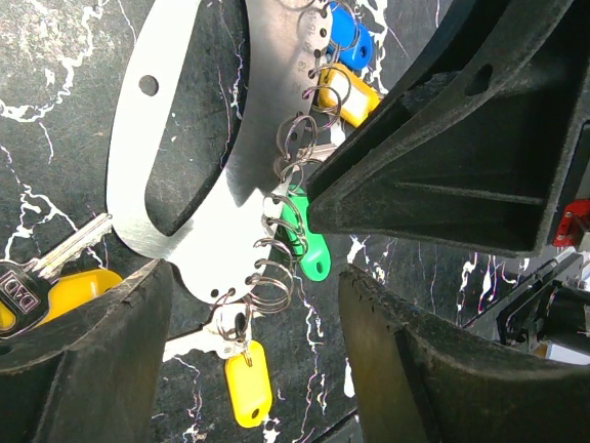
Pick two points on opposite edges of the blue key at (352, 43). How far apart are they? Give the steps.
Real size ≈ 3.4 cm
Edges: (337, 5), (363, 67)
Size in pixels = √((363 - 337)² + (67 - 5)²) = 67 px
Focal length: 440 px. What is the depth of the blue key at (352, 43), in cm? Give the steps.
Distance from the camera = focal length × real size / size in pixels = 440 × 3.4 / 67 = 22.3 cm
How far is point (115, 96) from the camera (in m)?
0.157
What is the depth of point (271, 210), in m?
0.205
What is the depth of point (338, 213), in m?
0.161
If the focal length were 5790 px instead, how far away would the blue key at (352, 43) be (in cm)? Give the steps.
Distance from the camera = focal length × real size / size in pixels = 5790 × 3.4 / 67 = 293.8 cm
